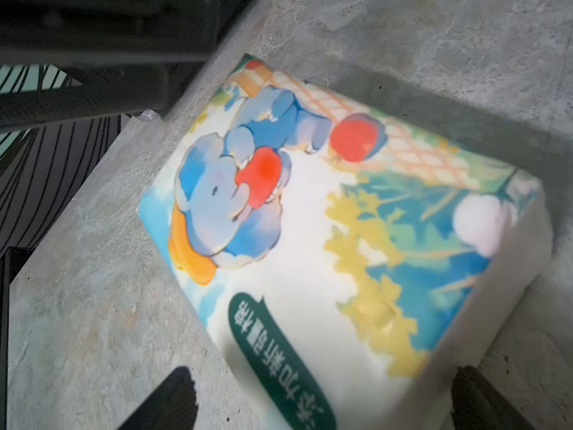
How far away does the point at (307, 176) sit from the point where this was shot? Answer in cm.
Looks like 10.8 centimeters.
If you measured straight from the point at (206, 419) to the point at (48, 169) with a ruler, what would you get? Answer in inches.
That's roughly 14.2 inches.
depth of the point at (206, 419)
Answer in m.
The camera is 0.170 meters from the point at (206, 419).
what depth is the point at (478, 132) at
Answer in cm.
13.4 centimeters or so.
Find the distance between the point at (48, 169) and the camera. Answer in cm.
I'd estimate 41.1 centimeters.
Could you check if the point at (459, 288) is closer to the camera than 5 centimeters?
No.
